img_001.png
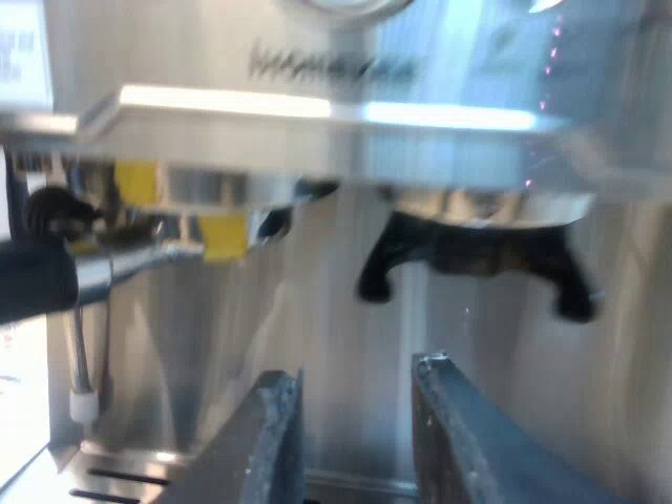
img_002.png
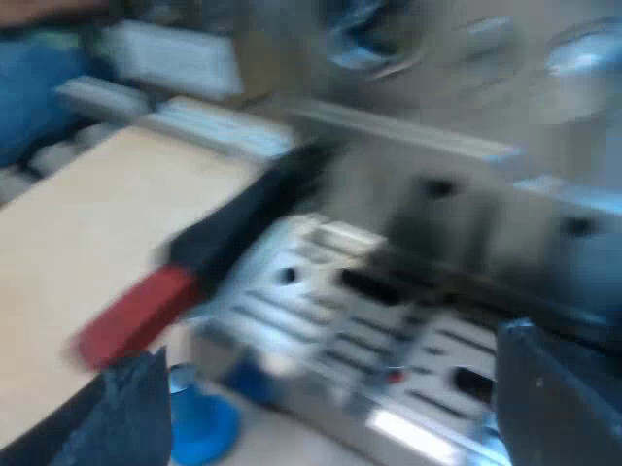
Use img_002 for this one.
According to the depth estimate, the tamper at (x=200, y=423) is 0.383 metres from the camera.
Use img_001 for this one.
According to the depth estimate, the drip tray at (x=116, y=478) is 0.308 metres from the camera.
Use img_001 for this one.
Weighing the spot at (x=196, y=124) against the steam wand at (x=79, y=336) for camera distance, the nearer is the spot at (x=196, y=124).
